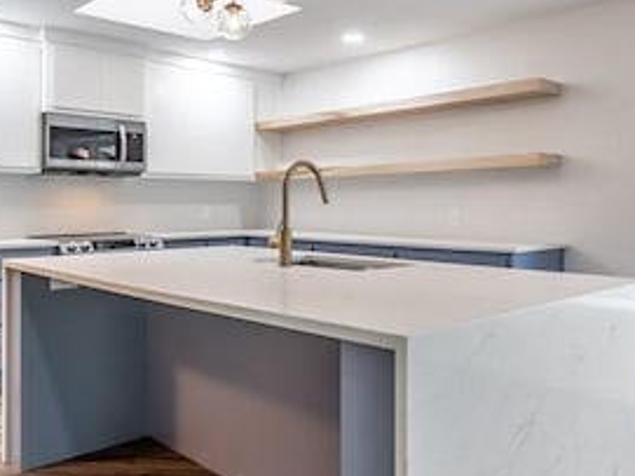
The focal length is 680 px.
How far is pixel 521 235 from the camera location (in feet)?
14.2

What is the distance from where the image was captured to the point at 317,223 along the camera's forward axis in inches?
228

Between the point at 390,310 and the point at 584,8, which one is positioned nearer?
the point at 390,310

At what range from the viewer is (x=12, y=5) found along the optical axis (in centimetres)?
400

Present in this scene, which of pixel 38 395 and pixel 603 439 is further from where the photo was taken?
pixel 38 395

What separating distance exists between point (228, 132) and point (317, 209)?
0.99m

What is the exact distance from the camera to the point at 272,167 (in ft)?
19.6

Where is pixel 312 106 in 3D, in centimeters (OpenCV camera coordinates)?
(-4, -113, 577)

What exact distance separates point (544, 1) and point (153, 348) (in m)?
2.87

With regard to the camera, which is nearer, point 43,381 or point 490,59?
point 43,381

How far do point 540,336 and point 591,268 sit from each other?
8.73ft

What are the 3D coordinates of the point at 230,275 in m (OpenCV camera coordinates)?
(-0.27, 0.12, 2.16)

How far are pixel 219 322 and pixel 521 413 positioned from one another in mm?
1490

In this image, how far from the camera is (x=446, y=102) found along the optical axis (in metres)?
4.39

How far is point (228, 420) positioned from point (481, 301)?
4.74 ft

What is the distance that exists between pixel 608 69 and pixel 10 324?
337 centimetres

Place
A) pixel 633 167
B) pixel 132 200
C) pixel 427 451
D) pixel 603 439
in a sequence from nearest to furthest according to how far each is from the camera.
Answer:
pixel 427 451 → pixel 603 439 → pixel 633 167 → pixel 132 200

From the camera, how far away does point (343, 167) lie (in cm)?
517

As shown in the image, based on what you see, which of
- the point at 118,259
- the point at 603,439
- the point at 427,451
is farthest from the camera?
the point at 118,259

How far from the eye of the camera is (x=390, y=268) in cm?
239

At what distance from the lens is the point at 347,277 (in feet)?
6.90

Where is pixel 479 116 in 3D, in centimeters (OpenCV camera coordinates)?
(108, -82, 452)

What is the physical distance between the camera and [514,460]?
1472mm
